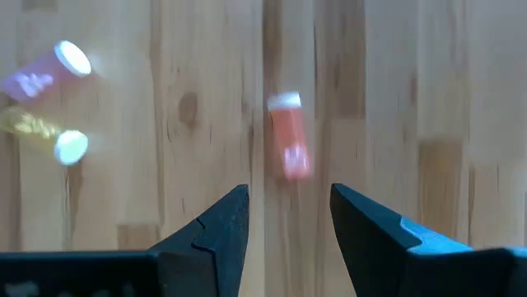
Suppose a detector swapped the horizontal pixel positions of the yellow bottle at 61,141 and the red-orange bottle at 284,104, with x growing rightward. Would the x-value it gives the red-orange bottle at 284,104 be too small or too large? too small
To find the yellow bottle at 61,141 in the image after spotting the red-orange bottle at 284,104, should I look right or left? left
